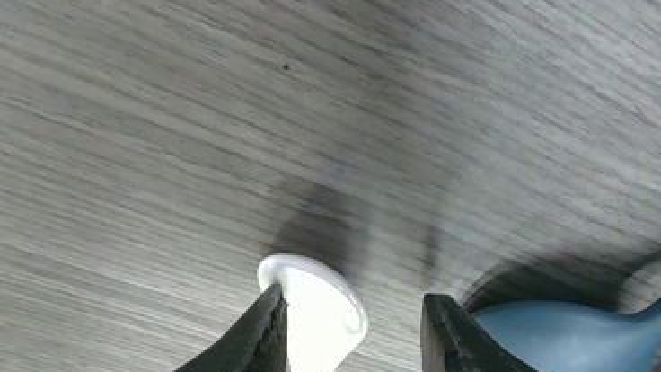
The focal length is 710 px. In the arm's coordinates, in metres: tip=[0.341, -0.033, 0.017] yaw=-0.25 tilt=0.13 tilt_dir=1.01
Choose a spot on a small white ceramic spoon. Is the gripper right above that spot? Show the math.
Small white ceramic spoon: pixel (327, 320)
Where the gripper would land: (358, 294)
Gap right in the image ≈ -0.007 m
Gap up in the image ≈ -0.009 m
Image right, in the arm's axes = (cos(yaw), sin(yaw)) = (cos(-0.25), sin(-0.25)) = (0.969, -0.247)
Image up, in the arm's axes = (-sin(yaw), cos(yaw)) = (0.247, 0.969)
Move = gap right × image right + gap up × image up = -0.007 × (0.969, -0.247) + (-0.009) × (0.247, 0.969) = (-0.009, -0.007) m
Target = tip + move = (0.341, -0.033) + (-0.009, -0.007) = (0.332, -0.040) m
Distance to move = √((-0.009)² + (-0.007)²) = 0.011 m
Lined up (within 0.02 m)? 0.011 < 0.02, so yes
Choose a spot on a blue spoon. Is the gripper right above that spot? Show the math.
Blue spoon: pixel (591, 351)
Where the gripper would land: (358, 294)
Gap right in the image ≈ 0.049 m
Gap up in the image ≈ -0.005 m
Image right, in the arm's axes = (cos(yaw), sin(yaw)) = (cos(-0.25), sin(-0.25)) = (0.969, -0.247)
Image up, in the arm's axes = (-sin(yaw), cos(yaw)) = (0.247, 0.969)
Move = gap right × image right + gap up × image up = 0.049 × (0.969, -0.247) + (-0.005) × (0.247, 0.969) = (0.046, -0.017) m
Target = tip + move = (0.341, -0.033) + (0.046, -0.017) = (0.387, -0.050) m
Distance to move = √(0.046² + (-0.017)²) = 0.049 m
Lined up (within 0.02 m)? 0.049 ≥ 0.02, so no
